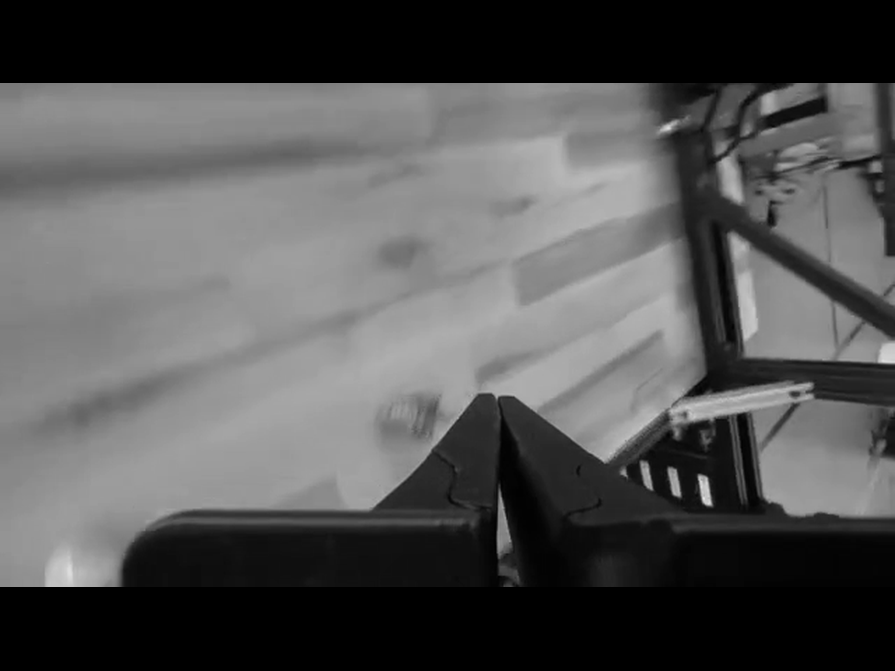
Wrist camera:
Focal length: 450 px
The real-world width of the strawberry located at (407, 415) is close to 0.03 m.
